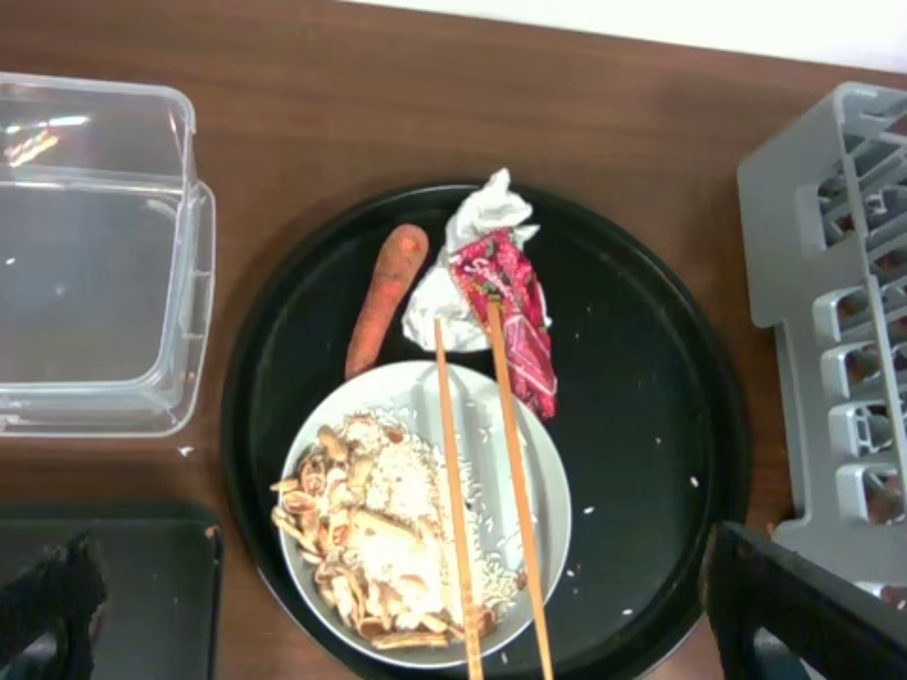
**Question:** What is the remaining forward travel for the fingers to reach the plate at (537, 495)?
**Answer:** 25.1 cm

**Question:** How big is the sideways gap from the hand to the plate at (537, 495), and which way?
**Answer:** right 8.6 cm

**Question:** What is the fingertip distance to the chopsticks at (454, 471)?
**Answer:** 31.5 cm

